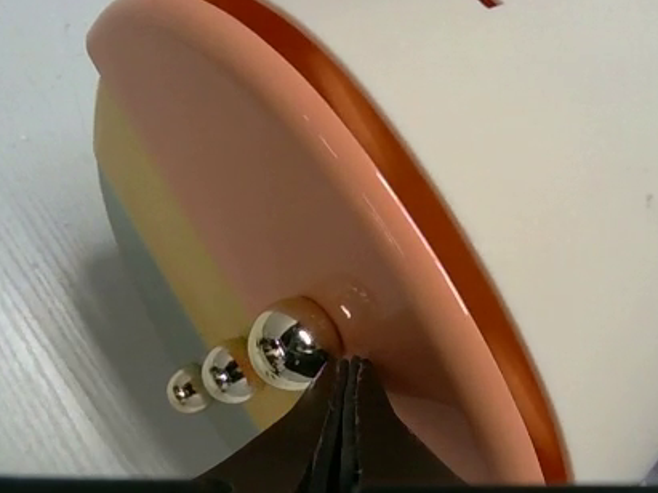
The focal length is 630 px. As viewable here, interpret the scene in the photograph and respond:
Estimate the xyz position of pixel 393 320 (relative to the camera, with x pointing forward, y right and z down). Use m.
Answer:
(0.134, 0.014, 0.016)

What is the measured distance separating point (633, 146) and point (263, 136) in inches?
3.39

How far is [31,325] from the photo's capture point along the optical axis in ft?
1.067

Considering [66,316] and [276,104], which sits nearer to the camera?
[276,104]

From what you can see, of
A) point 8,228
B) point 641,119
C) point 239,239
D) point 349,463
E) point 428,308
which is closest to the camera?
point 349,463

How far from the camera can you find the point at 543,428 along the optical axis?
0.408ft

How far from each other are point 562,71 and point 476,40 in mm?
22

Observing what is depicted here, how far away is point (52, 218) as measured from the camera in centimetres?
34.7

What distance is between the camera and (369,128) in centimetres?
12.8

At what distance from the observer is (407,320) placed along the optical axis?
12.9 centimetres

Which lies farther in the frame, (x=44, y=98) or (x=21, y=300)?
(x=44, y=98)

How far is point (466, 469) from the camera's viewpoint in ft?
0.439

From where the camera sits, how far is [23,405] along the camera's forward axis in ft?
1.023

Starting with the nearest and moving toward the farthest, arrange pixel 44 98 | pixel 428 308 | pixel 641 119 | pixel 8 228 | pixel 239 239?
1. pixel 428 308
2. pixel 641 119
3. pixel 239 239
4. pixel 8 228
5. pixel 44 98

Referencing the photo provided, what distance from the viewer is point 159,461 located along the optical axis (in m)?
0.326

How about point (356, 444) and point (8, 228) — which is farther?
point (8, 228)

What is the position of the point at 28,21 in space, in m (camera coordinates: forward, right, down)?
(0.379, -0.170, -0.126)

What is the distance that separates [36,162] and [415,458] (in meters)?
0.327

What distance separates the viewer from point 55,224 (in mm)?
347

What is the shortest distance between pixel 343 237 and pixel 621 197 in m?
0.064

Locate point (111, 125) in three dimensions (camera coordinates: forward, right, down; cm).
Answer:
(22.3, -7.4, -4.1)

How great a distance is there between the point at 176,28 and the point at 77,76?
25.5 cm

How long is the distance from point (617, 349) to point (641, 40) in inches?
3.20
